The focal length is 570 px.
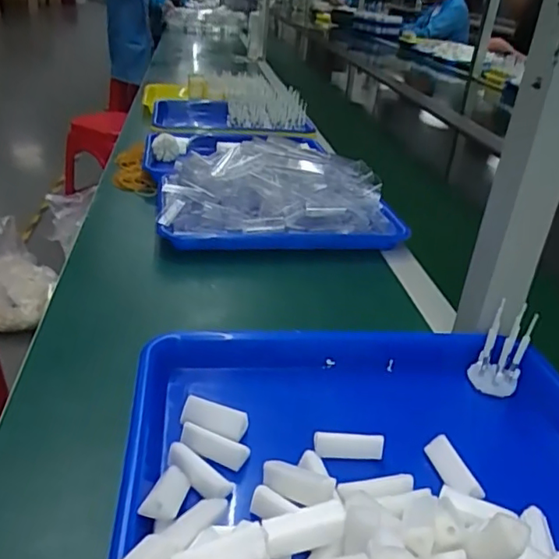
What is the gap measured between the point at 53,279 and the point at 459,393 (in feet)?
5.714

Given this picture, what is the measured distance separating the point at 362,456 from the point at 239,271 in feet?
1.168

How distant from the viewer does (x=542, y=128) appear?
429 mm

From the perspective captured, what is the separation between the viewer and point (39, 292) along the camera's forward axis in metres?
1.854

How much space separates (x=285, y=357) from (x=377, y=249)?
345mm

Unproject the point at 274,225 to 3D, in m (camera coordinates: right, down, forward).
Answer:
(-0.006, -0.069, 0.729)

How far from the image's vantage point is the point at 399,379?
1.617 ft

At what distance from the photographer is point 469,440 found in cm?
46.4

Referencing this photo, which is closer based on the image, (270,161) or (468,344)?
(468,344)

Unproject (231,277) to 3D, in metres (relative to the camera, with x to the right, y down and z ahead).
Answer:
(-0.059, -0.003, 0.685)

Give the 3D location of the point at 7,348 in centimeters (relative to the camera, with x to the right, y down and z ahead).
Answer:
(-85.3, 21.5, 177.0)

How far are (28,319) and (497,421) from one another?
165.4cm

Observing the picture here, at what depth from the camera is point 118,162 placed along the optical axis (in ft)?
3.347

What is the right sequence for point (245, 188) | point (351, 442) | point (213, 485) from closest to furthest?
point (213, 485) < point (351, 442) < point (245, 188)

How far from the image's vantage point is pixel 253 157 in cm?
78.9

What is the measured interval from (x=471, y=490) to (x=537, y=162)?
26.0cm

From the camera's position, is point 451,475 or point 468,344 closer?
point 451,475

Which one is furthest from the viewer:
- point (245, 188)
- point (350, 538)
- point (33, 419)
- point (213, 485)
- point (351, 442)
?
point (245, 188)

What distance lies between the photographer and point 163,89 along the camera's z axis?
163.2 centimetres

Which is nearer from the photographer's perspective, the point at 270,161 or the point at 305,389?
the point at 305,389

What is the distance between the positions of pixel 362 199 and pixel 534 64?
1.220 feet

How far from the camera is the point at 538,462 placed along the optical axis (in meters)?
0.435

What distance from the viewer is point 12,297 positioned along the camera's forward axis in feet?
5.816
